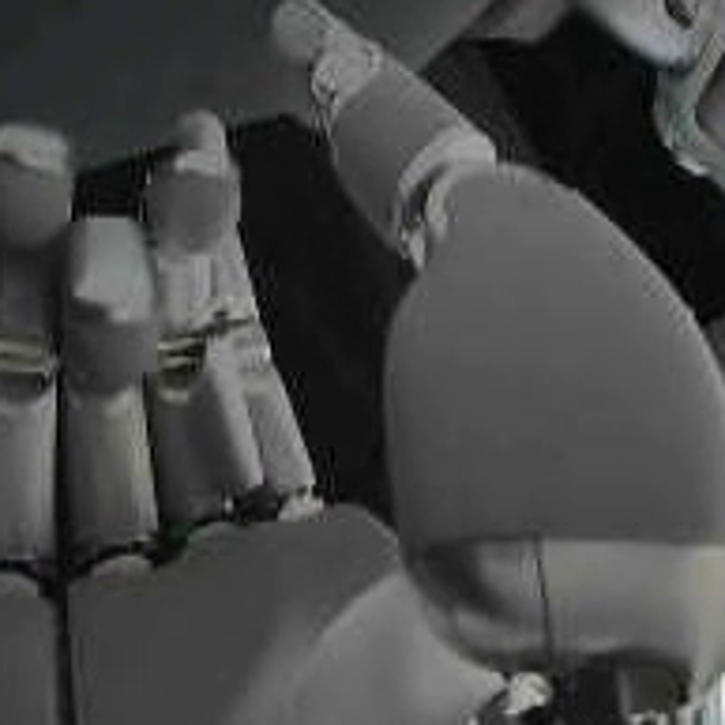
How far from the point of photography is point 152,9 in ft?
0.620

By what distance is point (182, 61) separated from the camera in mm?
249

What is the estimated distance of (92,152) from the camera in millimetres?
261

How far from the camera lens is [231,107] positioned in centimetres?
35.4

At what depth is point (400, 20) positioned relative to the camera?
0.458m

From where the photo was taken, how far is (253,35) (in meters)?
0.280

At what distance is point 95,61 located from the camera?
0.629ft

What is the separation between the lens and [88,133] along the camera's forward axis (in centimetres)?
24.0
